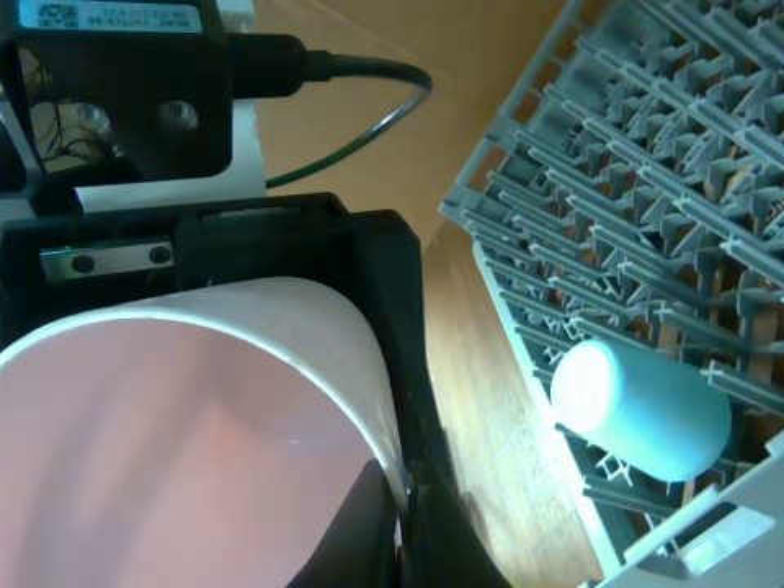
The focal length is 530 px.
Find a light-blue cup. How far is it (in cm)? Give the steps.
Position in the image: (636, 400)
Endpoints: (616, 456), (666, 357)
Span in pixels = √((666 − 616)² + (456 − 357)²) = 111 px
True span ≈ 6.5 cm
Distance from the camera = focal length × true span / span in pixels = 530 × 6.5 / 111 = 31.0 cm
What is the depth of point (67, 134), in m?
0.124
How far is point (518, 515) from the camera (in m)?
0.510
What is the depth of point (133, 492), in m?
0.124
